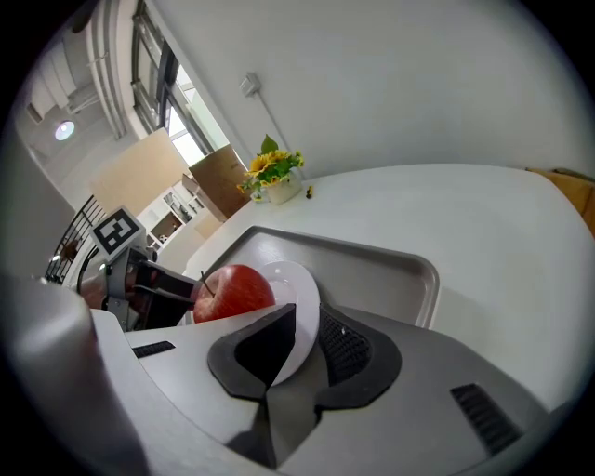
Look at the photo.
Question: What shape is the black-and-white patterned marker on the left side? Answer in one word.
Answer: Square

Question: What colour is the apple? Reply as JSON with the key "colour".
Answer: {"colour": "red"}

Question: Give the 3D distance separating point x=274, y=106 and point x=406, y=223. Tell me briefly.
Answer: My estimate is 655 mm.

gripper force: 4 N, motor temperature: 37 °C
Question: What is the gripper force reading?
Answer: The gripper force reading is 4 N.

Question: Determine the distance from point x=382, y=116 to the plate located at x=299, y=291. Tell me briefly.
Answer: Approximately 527 mm.

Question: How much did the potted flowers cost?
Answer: I can't tell what the flowers cost from a photo.

